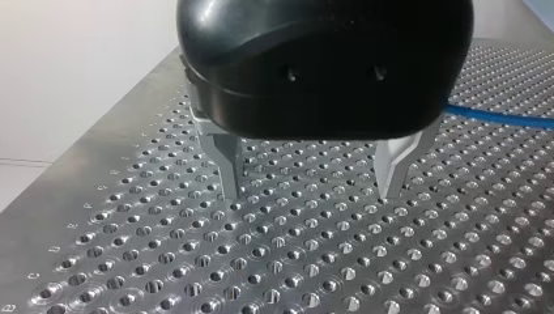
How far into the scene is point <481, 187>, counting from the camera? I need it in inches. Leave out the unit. 11.6
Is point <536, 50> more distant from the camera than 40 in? no
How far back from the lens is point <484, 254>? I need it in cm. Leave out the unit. 23.6
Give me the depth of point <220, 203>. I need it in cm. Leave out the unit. 26.4
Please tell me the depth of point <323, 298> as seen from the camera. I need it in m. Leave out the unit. 0.202
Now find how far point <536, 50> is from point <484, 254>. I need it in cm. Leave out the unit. 55.6
